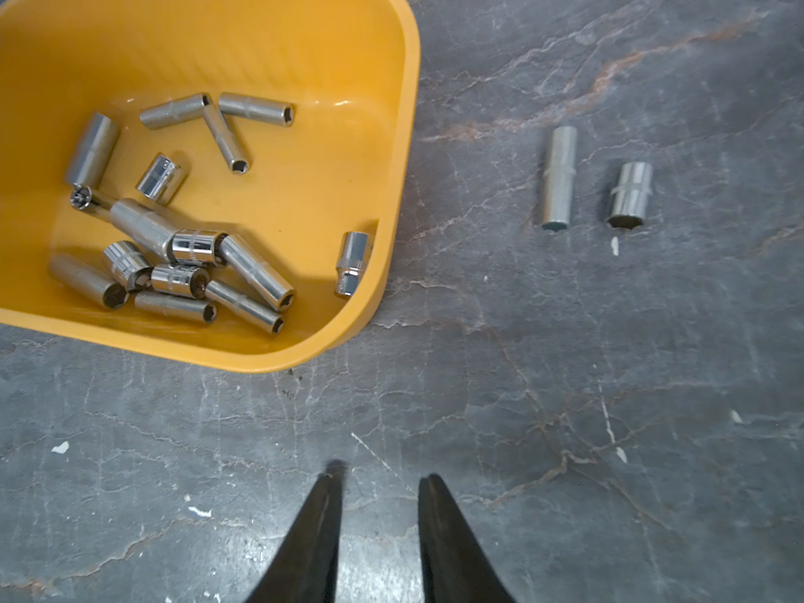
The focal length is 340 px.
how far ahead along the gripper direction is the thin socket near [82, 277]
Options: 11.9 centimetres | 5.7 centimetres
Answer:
11.9 centimetres
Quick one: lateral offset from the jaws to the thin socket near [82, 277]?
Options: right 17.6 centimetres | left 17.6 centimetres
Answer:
left 17.6 centimetres
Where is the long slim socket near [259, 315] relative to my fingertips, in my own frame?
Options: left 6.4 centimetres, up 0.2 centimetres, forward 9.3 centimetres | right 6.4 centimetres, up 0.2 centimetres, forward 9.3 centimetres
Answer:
left 6.4 centimetres, up 0.2 centimetres, forward 9.3 centimetres
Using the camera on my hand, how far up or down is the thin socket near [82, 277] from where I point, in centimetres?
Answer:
up 1.1 centimetres
